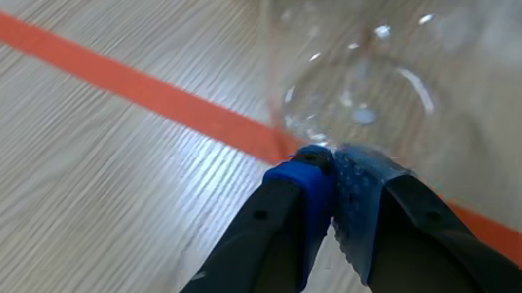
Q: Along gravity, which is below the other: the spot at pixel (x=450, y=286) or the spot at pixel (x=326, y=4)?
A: The spot at pixel (x=326, y=4)
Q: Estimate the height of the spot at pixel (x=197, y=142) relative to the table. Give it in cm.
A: 0.0 cm
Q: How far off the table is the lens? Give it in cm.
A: 19.2 cm
